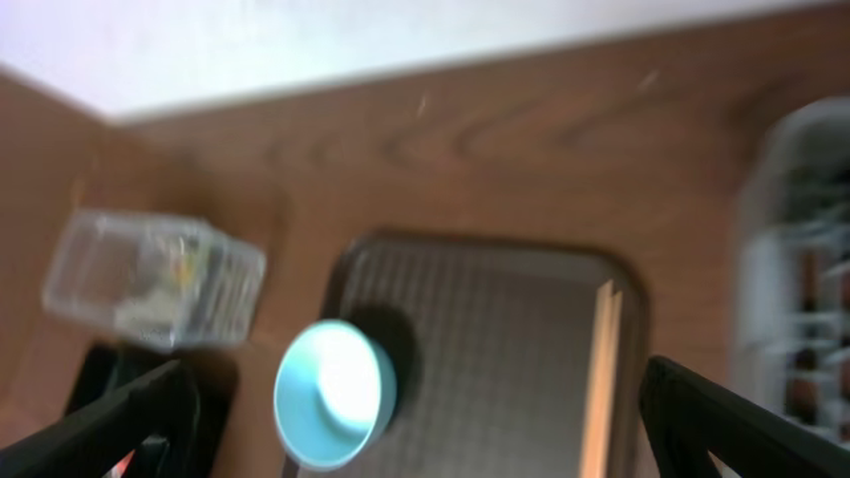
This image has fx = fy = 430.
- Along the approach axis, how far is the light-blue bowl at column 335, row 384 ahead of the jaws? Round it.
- Approx. 26 cm.
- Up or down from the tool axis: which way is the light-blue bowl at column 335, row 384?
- Down.
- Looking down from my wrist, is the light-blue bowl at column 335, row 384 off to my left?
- Yes
